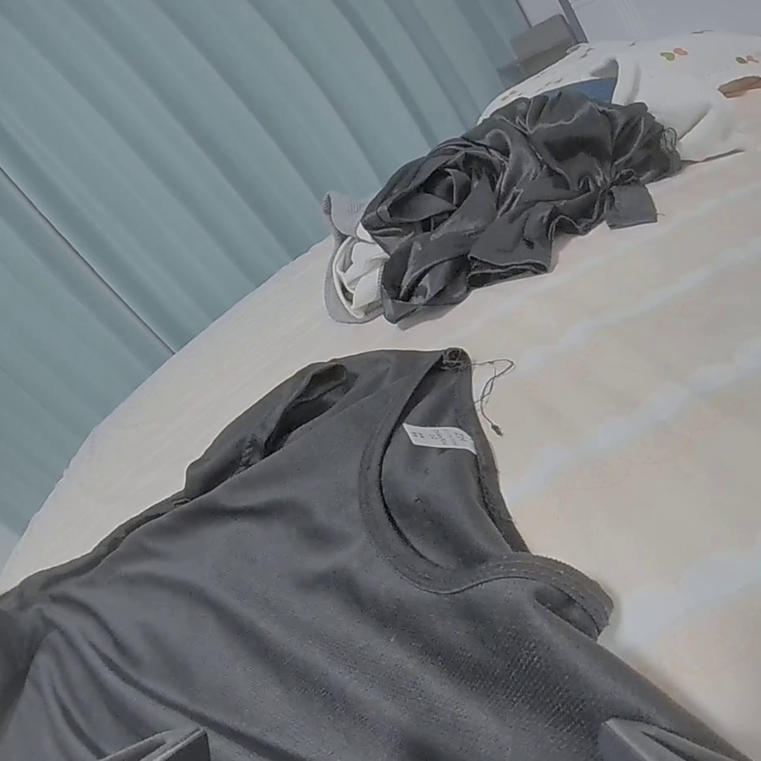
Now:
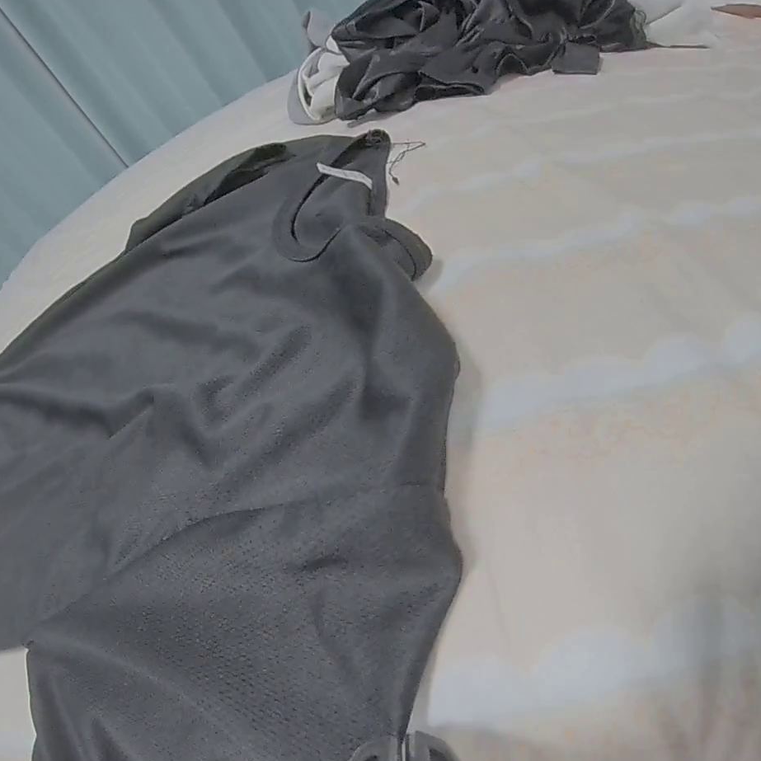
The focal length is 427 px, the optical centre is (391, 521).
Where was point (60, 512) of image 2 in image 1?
out of view
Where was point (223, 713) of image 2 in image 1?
out of view
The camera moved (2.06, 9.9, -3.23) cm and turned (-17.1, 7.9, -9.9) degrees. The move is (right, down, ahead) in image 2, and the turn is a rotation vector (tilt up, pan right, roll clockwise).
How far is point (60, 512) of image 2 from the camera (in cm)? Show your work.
In image 1: out of view, so can't triangulate
Depth ≈ 19.4 cm
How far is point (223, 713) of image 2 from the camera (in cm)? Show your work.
In image 1: out of view, so can't triangulate
Depth ≈ 11.3 cm
